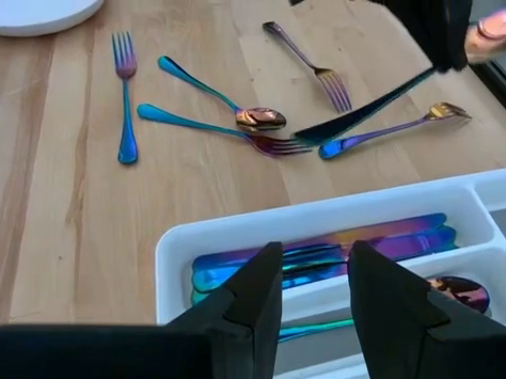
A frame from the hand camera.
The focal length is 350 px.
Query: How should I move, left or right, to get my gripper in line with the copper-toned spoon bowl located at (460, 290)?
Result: Right!
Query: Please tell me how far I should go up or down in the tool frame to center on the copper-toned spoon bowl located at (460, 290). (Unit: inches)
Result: Target offset 4.2 inches down.
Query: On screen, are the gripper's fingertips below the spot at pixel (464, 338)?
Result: No.
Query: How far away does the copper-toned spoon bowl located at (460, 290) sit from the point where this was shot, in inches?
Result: The copper-toned spoon bowl located at (460, 290) sits about 10.4 inches away.
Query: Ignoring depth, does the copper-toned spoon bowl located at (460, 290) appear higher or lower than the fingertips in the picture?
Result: In the picture, the copper-toned spoon bowl located at (460, 290) appears lower than the fingertips.
